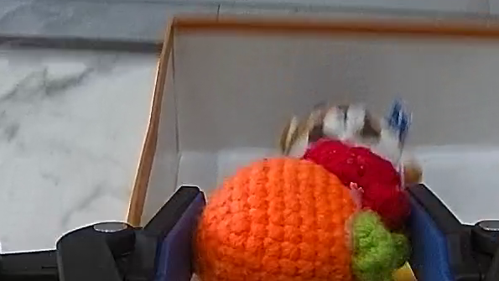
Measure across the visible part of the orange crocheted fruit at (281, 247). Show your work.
Physical size ≈ 3.2 cm
Opposite edges: (194, 246), (350, 248)
Size in pixels = √((350 - 194)² + (248 - 246)²) = 156 px
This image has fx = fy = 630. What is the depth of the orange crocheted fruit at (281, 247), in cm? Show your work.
Distance = focal length × physical size / size in pixels = 630 × 3.2 / 156 = 12.9 cm
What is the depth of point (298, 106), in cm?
43.6
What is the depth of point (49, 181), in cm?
41.6
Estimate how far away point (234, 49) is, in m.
0.409
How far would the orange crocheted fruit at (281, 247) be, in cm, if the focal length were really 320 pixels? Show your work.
Distance = focal length × physical size / size in pixels = 320 × 3.2 / 156 = 6.6 cm
